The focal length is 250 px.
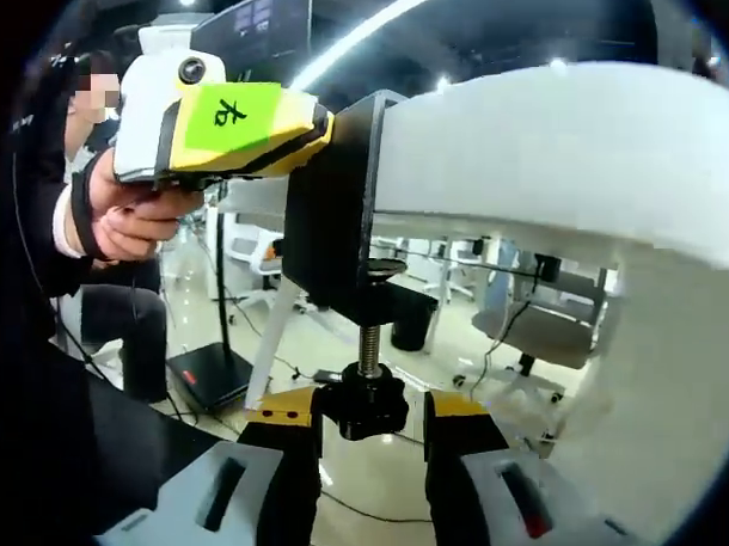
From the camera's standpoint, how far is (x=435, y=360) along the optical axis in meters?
1.36

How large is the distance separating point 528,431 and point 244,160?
1157mm

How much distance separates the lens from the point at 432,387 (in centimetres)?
109.7

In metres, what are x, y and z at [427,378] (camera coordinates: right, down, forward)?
(0.313, 0.536, 1.180)

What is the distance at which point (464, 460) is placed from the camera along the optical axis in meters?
0.05

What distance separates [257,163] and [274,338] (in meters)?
0.76

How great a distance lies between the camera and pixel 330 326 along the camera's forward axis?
168.6cm

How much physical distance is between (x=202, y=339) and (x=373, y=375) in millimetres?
1552

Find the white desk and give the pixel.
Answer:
(558, 148)

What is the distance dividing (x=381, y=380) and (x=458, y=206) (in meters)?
0.08

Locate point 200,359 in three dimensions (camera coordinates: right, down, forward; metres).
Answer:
(-0.751, 0.392, 0.926)

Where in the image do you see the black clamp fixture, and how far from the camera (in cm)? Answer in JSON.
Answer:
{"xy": [332, 207], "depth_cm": 6.1}

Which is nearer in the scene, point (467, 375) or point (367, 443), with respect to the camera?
point (367, 443)

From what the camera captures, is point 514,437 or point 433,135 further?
point 514,437

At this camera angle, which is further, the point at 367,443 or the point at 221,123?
the point at 367,443

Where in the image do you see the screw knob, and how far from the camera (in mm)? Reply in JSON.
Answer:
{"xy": [362, 406], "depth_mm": 89}

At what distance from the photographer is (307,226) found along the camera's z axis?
73 millimetres

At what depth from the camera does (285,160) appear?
0.227 ft

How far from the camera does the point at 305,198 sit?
74mm

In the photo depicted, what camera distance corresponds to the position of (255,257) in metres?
1.36
